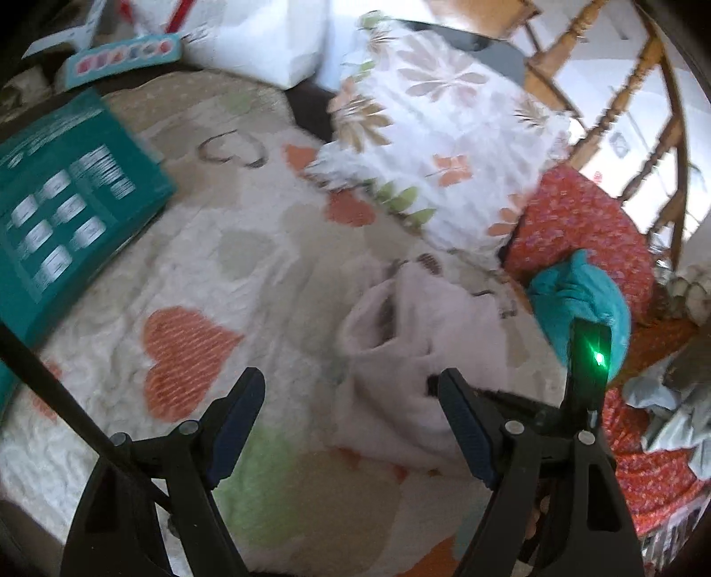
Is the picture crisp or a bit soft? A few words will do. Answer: A bit soft and smeary
Quick one: depth of the surface at column 555, row 125 in cm? Answer: 35.4 centimetres
From this vantage point, how far off is the surface at column 341, row 464 in cm? Answer: 19.3 centimetres
Please report how much more distance separates the camera from the floral pillow @ column 436, row 147 than from the spot @ column 191, row 355. Use cm. Answer: 21.9 centimetres
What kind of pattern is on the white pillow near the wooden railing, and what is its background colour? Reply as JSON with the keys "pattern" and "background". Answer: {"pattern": "flowers and leaves", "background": "white"}
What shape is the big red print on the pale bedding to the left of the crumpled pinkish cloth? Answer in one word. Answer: Heart
Please compare the surface at column 150, row 222 and the surface at column 214, row 116 and say which is nearer to the camera. Answer: The surface at column 150, row 222
